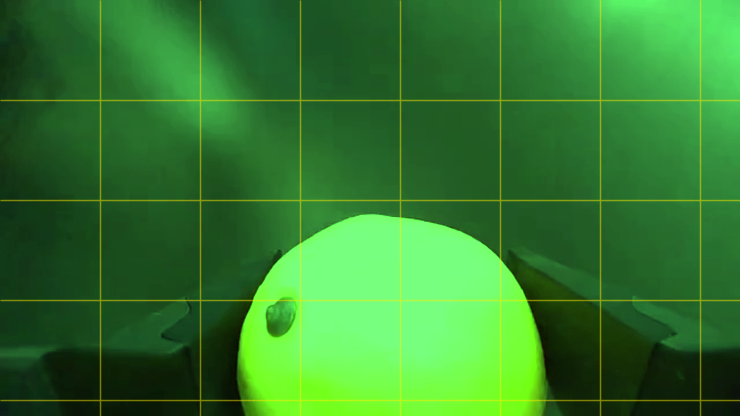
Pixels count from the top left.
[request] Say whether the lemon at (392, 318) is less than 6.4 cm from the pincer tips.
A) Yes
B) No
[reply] A
